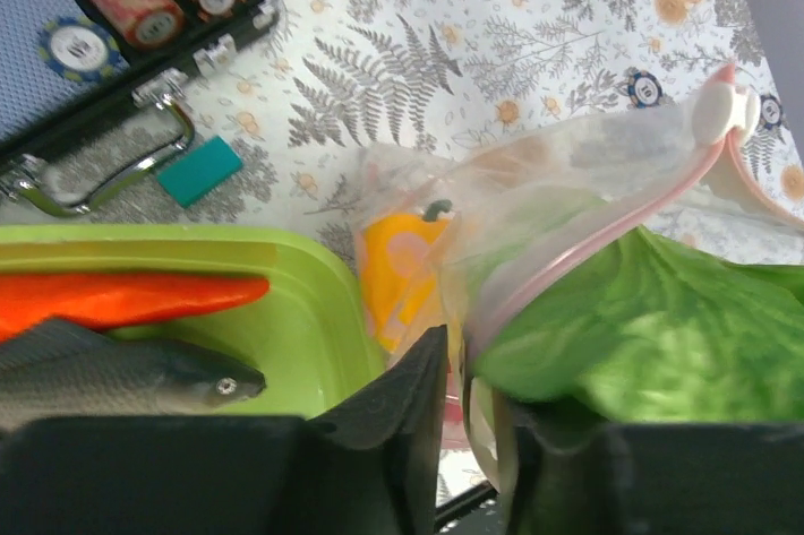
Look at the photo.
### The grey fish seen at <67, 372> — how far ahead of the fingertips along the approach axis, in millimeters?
approximately 50 millimeters

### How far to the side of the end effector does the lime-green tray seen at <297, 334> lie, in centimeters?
12.5 centimeters to the left

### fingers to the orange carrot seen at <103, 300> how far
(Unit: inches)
approximately 10.0 inches

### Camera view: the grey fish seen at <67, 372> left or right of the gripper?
left

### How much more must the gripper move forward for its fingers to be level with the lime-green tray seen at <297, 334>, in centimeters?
approximately 11.0 centimeters

